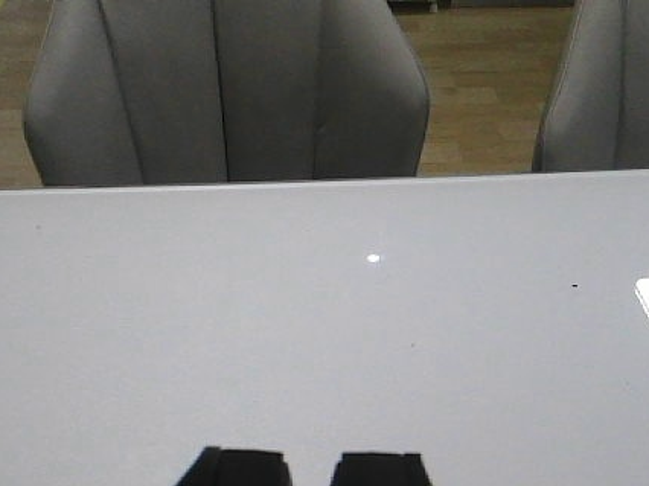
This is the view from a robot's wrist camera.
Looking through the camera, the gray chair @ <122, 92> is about 95.8cm away.
